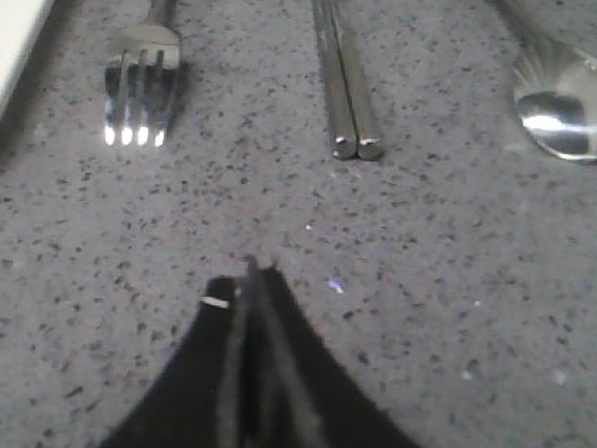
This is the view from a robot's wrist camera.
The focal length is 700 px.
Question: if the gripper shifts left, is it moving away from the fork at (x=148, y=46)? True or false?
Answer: False

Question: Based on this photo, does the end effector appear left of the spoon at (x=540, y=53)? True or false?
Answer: True

